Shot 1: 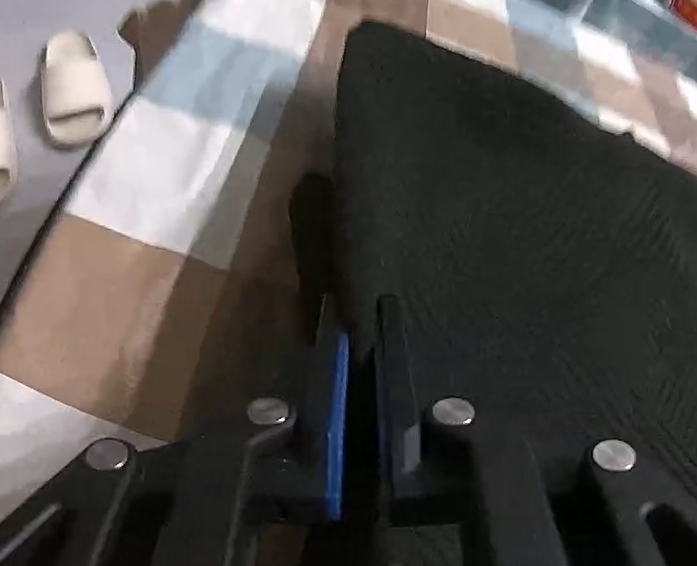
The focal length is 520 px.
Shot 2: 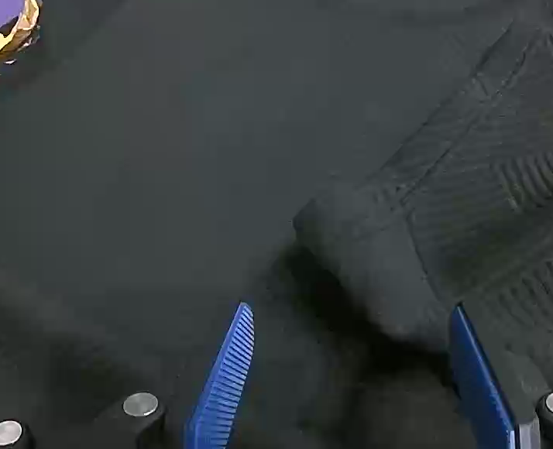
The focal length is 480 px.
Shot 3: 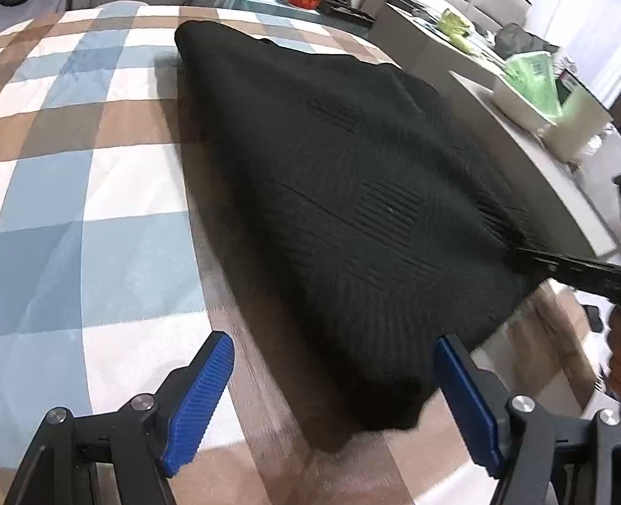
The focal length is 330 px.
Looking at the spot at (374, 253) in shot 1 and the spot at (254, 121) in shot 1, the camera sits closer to the spot at (374, 253) in shot 1.
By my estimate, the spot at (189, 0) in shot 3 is 1.26 metres from the camera.
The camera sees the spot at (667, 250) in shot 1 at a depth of 0.24 metres.
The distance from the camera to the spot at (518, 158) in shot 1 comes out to 0.24 metres.
